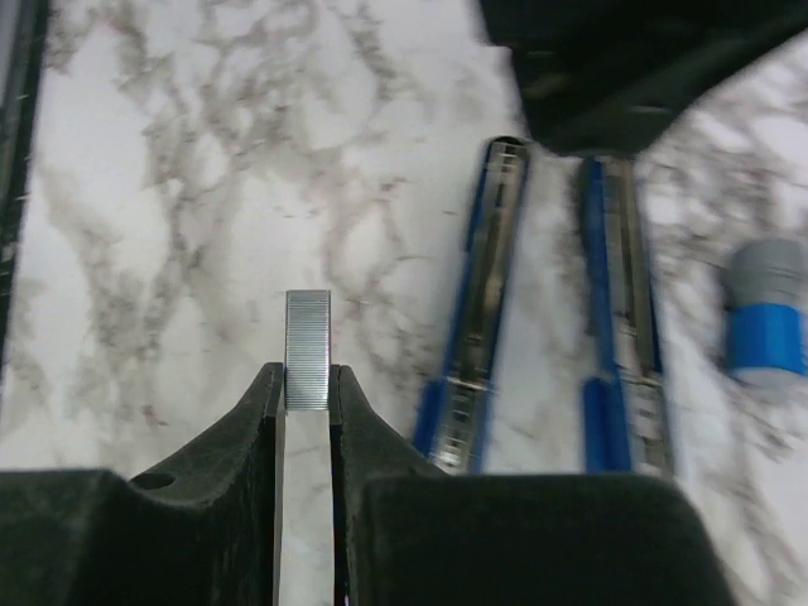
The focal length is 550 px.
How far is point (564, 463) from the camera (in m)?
0.242
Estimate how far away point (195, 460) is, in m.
0.082
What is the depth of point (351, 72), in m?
0.358
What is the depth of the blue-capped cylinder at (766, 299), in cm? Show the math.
Physical size ≈ 6.9 cm
Endpoints: (766, 239), (766, 388)
Size in pixels = 388 − 239 = 149 px
Depth = focal length × physical size / size in pixels = 550 × 6.9 / 149 = 25.5 cm
